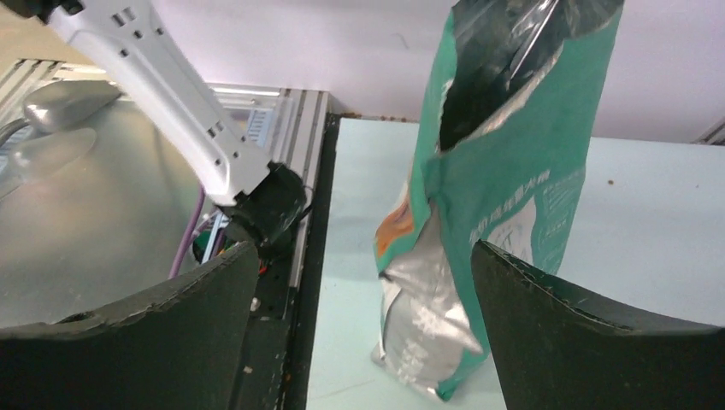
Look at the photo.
Prompt: Farther one, the spot at pixel <359, 323> or the spot at pixel <565, 338>?
Response: The spot at pixel <359, 323> is more distant.

Prompt: Where along the depth axis is the spot at pixel <211, 181>, counting from the camera?
Response: Approximately 14.0 inches.

Prompt: At what distance from the camera does the spot at pixel <284, 387> appear?
Response: 16.3 inches from the camera.

Prompt: Along the viewing direction, how far away is the spot at pixel <67, 286>?
Response: Estimated at 18.1 inches.

